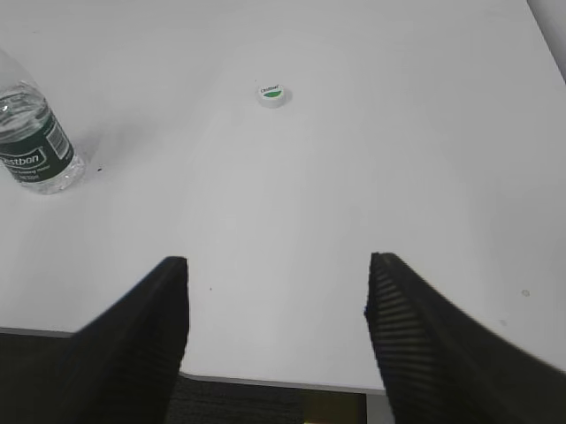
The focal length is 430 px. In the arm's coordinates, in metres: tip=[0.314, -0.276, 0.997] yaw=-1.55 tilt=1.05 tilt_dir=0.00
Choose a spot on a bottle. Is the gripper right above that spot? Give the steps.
Bottle: at (38, 154)
Where the gripper would land: (265, 419)
Offset right in the picture ~ -0.195 m
Offset up in the picture ~ 0.201 m
Picture right, in the arm's axes = (cos(yaw), sin(yaw)) = (cos(-1.55), sin(-1.55)) = (0.021, -1.000)
Picture up, in the arm's axes = (-sin(yaw), cos(yaw)) = (1.000, 0.021)
Move = offset right * picture right + offset up * picture up = -0.195 * (0.021, -1.000) + 0.201 * (1.000, 0.021) = (0.197, 0.199) m
New position = tip + move = (0.314, -0.276) + (0.197, 0.199) = (0.511, -0.077) m
Distance to move = sqrt(0.197**2 + 0.199**2) = 0.280 m
Lined up (within 0.02 m)? 0.280 >= 0.02, so no
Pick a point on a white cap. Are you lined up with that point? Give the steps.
White cap: at (270, 96)
Where the gripper would land: (265, 419)
Offset right in the picture ~ 0.004 m
Offset up in the picture ~ 0.316 m
Picture right, in the arm's axes = (cos(yaw), sin(yaw)) = (cos(-1.55), sin(-1.55)) = (0.021, -1.000)
Picture up, in the arm's axes = (-sin(yaw), cos(yaw)) = (1.000, 0.021)
Move = offset right * picture right + offset up * picture up = 0.004 * (0.021, -1.000) + 0.316 * (1.000, 0.021) = (0.316, 0.003) m
New position = tip + move = (0.314, -0.276) + (0.316, 0.003) = (0.630, -0.273) m
Distance to move = sqrt(0.316**2 + 0.003**2) = 0.316 m
Lined up (within 0.02 m)? 0.316 >= 0.02, so no
